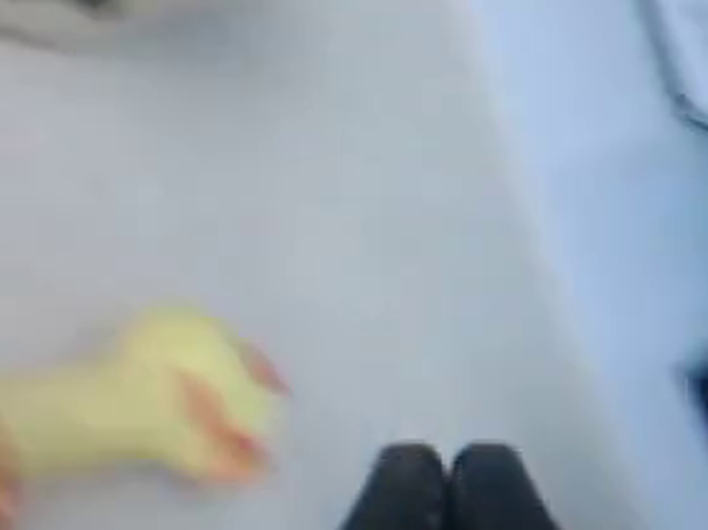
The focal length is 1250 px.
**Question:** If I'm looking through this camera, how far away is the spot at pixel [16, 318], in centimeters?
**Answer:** 40.4 cm

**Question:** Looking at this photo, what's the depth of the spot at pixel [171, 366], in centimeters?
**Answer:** 38.2 cm

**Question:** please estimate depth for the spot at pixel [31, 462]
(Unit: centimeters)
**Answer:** 33.6 cm

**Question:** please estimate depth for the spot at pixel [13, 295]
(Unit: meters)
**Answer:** 0.405 m

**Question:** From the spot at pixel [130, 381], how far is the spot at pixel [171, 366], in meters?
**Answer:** 0.016 m

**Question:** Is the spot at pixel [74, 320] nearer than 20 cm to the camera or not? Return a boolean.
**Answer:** false

